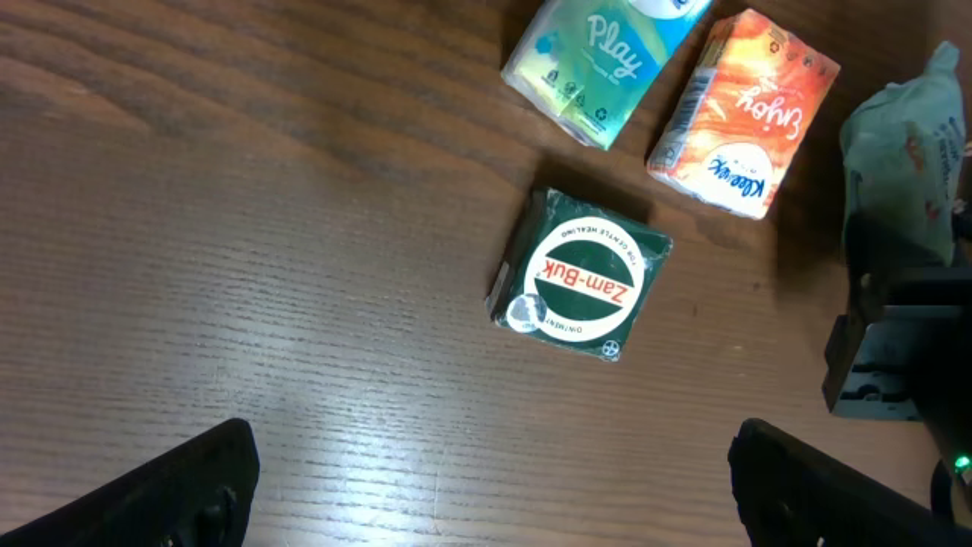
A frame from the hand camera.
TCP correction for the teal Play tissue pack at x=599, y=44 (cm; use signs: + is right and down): [+4, -7]
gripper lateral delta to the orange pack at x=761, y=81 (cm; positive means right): +11
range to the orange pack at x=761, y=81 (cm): 20
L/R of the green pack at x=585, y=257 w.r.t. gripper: right
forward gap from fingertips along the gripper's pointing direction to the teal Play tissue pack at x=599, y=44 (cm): 13
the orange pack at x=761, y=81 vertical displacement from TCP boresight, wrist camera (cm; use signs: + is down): -6
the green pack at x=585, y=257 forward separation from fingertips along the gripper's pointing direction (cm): 12
